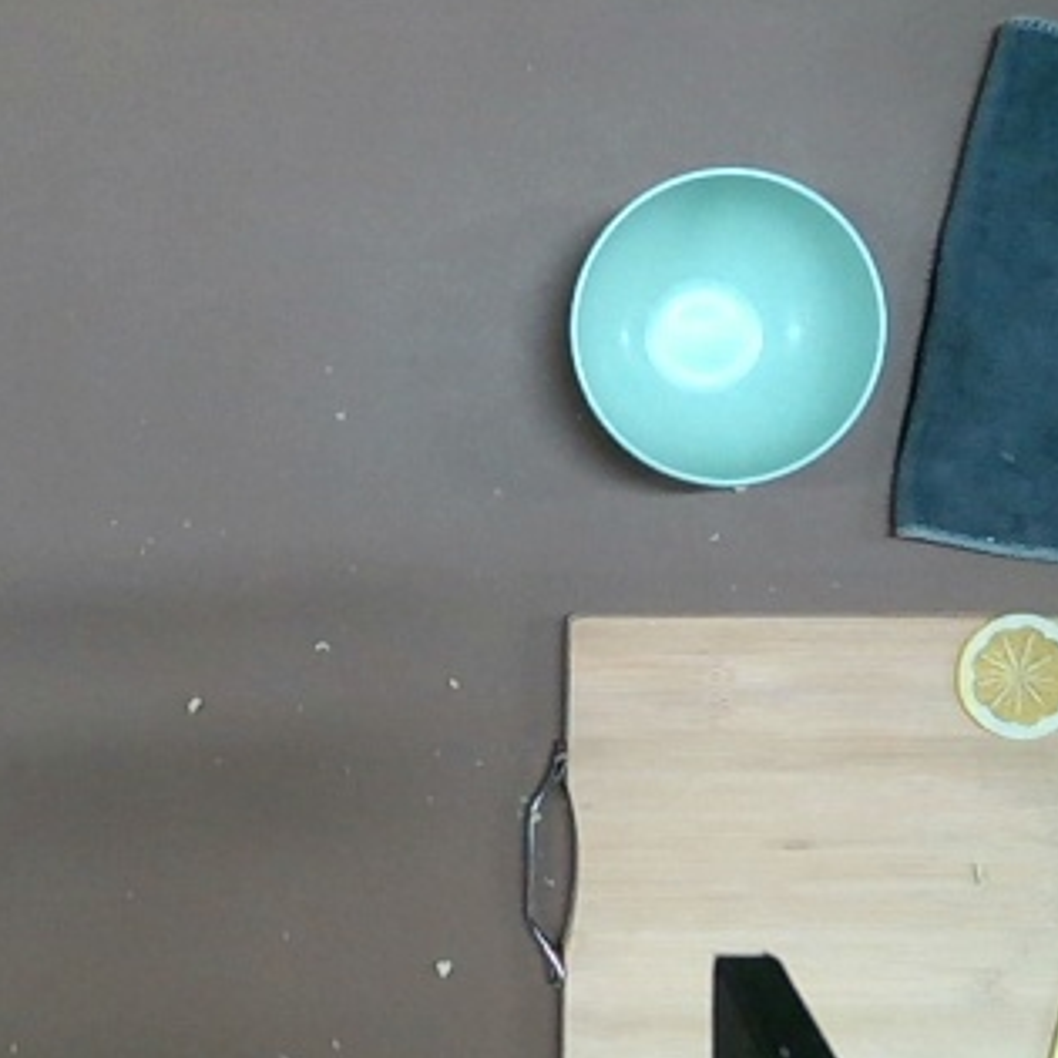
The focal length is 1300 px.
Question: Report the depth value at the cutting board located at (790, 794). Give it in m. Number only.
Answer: 0.601

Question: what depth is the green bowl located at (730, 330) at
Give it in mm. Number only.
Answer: 588

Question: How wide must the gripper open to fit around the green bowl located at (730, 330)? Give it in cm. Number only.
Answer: 13.2

